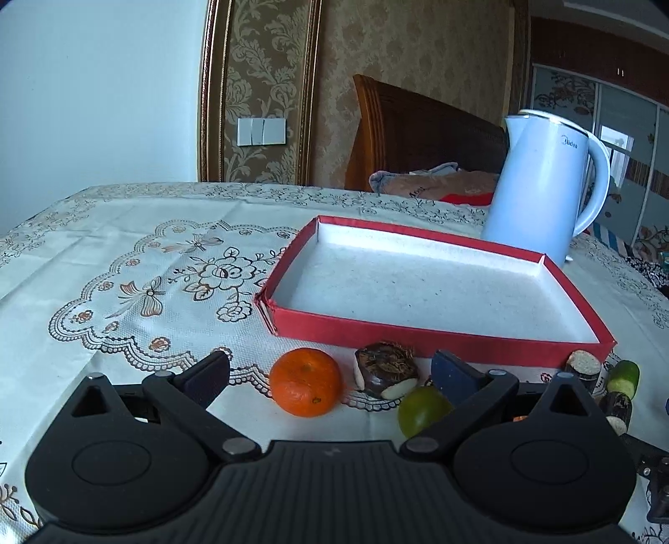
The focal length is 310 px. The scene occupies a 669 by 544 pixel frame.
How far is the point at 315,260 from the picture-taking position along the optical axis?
35.0cm

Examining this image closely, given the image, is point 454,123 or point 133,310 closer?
point 133,310

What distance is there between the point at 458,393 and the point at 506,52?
119.86 inches

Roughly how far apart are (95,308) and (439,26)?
196.8cm

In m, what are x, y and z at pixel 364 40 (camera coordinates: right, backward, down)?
(0.143, -1.048, -1.012)

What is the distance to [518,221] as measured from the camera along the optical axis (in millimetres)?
391

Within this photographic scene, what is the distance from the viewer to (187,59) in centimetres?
67.3

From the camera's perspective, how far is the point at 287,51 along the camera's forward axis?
0.835m

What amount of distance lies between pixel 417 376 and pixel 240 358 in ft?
0.404

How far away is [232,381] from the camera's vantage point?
7.68 inches

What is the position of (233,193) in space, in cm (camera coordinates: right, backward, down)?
(-18.9, -57.7, -16.6)

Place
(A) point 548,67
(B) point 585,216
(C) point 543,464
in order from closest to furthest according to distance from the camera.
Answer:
(C) point 543,464 → (B) point 585,216 → (A) point 548,67

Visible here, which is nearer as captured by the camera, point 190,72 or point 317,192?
point 317,192

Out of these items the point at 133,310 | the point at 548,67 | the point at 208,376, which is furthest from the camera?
the point at 548,67

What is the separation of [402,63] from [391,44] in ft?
0.409

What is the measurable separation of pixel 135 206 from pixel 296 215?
1.016ft

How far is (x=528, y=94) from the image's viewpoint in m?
2.459

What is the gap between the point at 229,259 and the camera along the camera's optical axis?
34.0 cm

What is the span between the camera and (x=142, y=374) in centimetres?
18.5

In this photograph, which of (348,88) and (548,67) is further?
(548,67)

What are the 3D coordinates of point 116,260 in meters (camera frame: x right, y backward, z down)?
(-0.259, -0.315, -0.022)

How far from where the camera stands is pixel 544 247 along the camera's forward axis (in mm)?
379

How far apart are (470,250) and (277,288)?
0.824 ft
